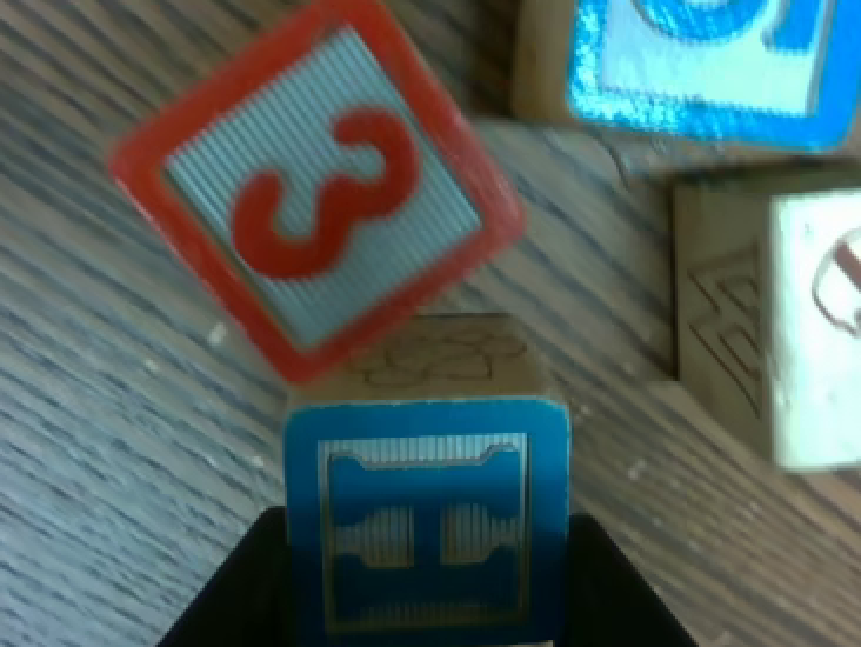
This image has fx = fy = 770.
Before approaching the blue cube at (426, 438), the arm must first move 0 cm to the left and 2 cm up.
In the left-right direction, the cream violin cube at (850, 269) is displaced from the claw by 4 cm to the right.
For the arm to point straight at the cream violin cube at (850, 269), its up/down shift in the gripper's own frame is 4 cm up.
